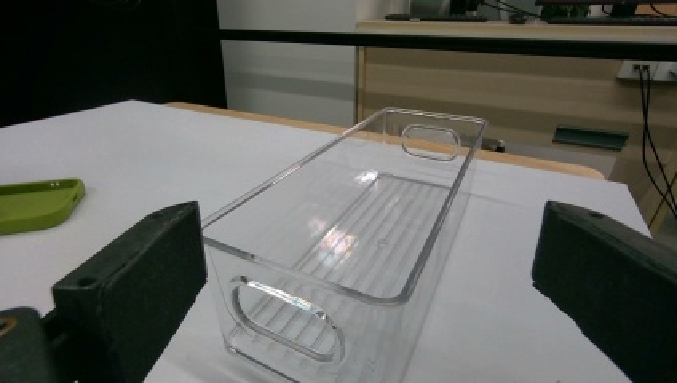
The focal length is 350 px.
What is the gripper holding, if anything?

The gripper isn't holding anything; its jaws are open.

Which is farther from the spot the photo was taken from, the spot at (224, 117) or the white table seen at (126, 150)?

the spot at (224, 117)

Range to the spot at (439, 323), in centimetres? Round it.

20 cm

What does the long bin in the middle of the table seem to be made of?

It seems to be made of clear plastic.

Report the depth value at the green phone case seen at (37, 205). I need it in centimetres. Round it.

31 cm

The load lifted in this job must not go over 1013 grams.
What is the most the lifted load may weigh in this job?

1013 grams

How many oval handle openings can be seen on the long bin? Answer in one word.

Two

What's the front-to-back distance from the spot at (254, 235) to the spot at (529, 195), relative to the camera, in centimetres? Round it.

14 cm

